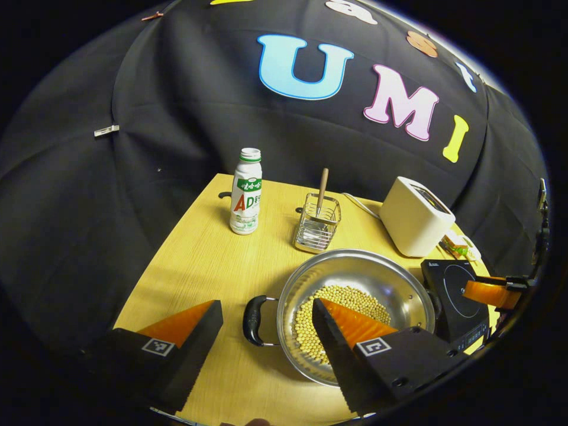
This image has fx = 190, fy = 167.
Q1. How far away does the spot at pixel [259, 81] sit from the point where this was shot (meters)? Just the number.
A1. 0.485

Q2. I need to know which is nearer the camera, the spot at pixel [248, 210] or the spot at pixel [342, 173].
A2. spot at pixel [248, 210]

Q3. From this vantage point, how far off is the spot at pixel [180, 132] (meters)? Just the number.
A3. 0.546

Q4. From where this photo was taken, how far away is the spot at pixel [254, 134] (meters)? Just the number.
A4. 0.608

